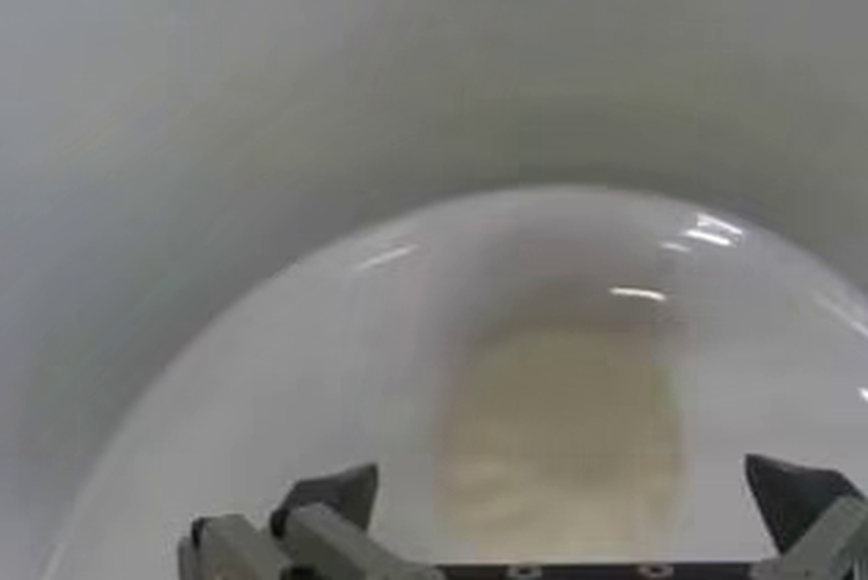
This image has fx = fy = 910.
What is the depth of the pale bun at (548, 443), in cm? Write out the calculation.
Physical span: about 7.8 cm
Edge pixels: (443, 443), (679, 443)
Span in pixels = 679 - 443 = 236 px
Distance = focal length * physical span / span in pixels = 910 * 7.8 / 236 = 30.1 cm
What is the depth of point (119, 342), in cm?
27.3
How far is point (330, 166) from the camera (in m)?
0.285
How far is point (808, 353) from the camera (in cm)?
29.7
